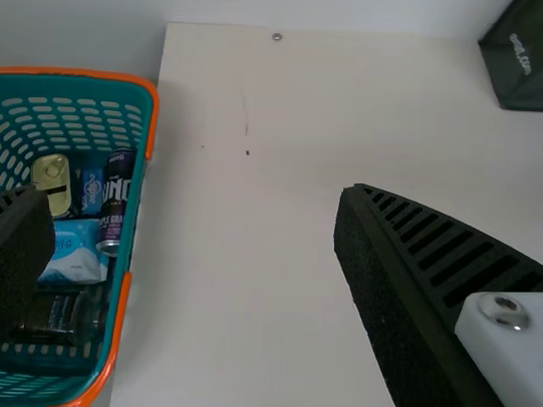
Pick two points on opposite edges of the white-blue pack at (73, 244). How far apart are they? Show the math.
Physical size: about 8.6 cm
Opposite edges: (72, 282), (74, 220)
Size in the image = sqrt((74 - 72)^2 + (282 - 220)^2) = 62 px
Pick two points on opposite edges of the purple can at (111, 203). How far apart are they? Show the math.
Physical size: about 15.6 cm
Opposite edges: (103, 251), (122, 149)
Size in the image = sqrt((122 - 103)^2 + (251 - 149)^2) = 104 px
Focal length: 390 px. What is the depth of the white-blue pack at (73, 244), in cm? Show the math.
Distance from the camera = focal length * physical size / size in the image = 390 * 8.6 / 62 = 54.1 cm
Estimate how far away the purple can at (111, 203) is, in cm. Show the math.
Distance from the camera = focal length * physical size / size in the image = 390 * 15.6 / 104 = 58.5 cm
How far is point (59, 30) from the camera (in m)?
0.63
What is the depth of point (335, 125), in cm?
52.7
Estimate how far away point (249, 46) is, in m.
0.59
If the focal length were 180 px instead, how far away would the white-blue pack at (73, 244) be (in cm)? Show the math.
Distance from the camera = focal length * physical size / size in the image = 180 * 8.6 / 62 = 25.0 cm
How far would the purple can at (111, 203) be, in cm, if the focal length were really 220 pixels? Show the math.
Distance from the camera = focal length * physical size / size in the image = 220 * 15.6 / 104 = 33.0 cm
